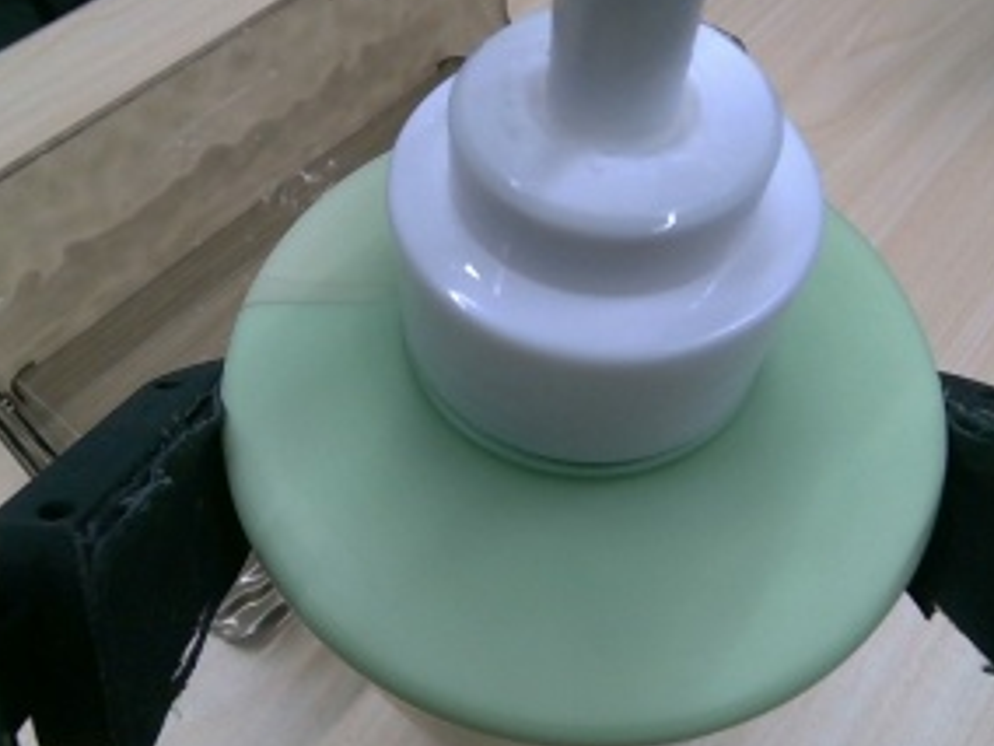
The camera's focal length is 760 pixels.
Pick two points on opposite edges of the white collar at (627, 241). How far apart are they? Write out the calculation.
Real size ≈ 3.7 cm
Endpoints: (397, 231), (817, 251)
Size in the image = √((817 - 397)² + (251 - 231)²) = 420 px
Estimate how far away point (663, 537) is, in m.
0.07
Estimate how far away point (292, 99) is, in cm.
32.2
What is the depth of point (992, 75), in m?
0.38
